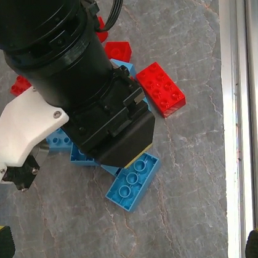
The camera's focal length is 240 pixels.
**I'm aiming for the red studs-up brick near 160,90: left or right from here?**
Right.

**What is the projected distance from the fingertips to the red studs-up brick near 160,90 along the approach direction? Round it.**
About 0.22 m.

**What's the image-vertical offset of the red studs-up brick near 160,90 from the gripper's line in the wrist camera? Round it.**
0.01 m up.

